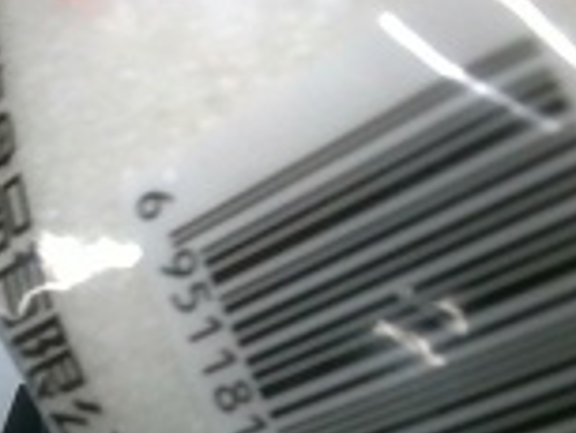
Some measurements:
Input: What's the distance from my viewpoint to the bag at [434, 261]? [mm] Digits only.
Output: 54
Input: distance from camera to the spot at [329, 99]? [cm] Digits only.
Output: 5
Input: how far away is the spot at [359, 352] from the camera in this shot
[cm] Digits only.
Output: 6
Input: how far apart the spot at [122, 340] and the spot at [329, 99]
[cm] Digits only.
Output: 2
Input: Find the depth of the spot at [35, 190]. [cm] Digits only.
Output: 6
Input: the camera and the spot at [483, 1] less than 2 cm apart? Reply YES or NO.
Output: NO
